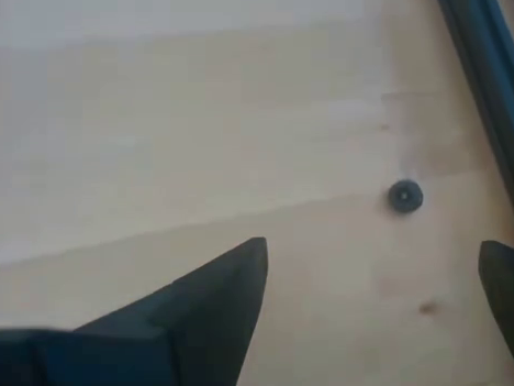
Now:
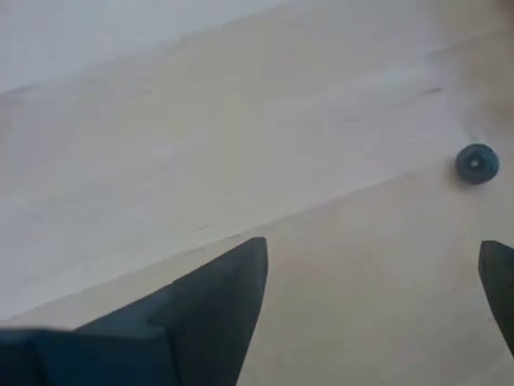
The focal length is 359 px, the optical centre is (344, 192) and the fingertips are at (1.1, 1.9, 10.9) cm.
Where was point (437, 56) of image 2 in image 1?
[388, 99]
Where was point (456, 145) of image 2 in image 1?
[391, 178]
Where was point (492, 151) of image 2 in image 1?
[419, 187]
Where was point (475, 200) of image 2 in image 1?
[400, 228]
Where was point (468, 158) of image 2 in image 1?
[399, 191]
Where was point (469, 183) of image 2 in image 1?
[398, 211]
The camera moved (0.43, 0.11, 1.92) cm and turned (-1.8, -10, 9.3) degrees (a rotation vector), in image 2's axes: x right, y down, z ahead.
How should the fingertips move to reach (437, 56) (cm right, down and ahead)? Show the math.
In image 1: (388, 99)
Lens distortion: small
With the camera's turn undone = (388, 99) rotated by (1.8, 10, -9.3) degrees = (437, 72)
Disparity in y = 72 - 56 = 16 px
Pixels from centre = 72 - 192 = -120 px
Depth = (focal length · move down - pixels from centre · move ahead) / disparity = (359 · 0.11 - (-120) · 1.92) / 16 = (39.49 - (-230.4)) / 16 = 269.89 / 16 = 16.9 cm
Right of the camera = (x - centre x) · depth / focal length = (437 - 344) · 16.9 / 359 = 4.4 cm
Down from the camera = (y - centre y) · depth / focal length = (56 - 192) · 16.9 / 359 = -6.4 cm
From the fingertips = (right, down, depth) - fingertips = (4.4, -6.4, 16.9) - (1.1, 1.9, 10.9) = (3.3, -8.3, 6.0) cm
Between the fingers? no
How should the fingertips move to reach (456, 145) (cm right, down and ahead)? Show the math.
In image 1: (391, 178)
Lens distortion: small
With the camera's turn undone = (391, 178) rotated by (1.8, 10, -9.3) degrees = (453, 153)
Disparity in y = 153 - 145 = 8 px, too small to triangulate
Estimated depth ≈ 15.4 cm
Right of the camera = (x - centre x) · depth / focal length = (456 - 344) · 15.4 / 359 = 4.8 cm
Down from the camera = (y - centre y) · depth / focal length = (145 - 192) · 15.4 / 359 = -2.0 cm
From the fingertips = (right, down, depth) - fingertips = (4.8, -2.0, 15.4) - (1.1, 1.9, 10.9) = (3.7, -3.9, 4.5) cm
Between the fingers? no
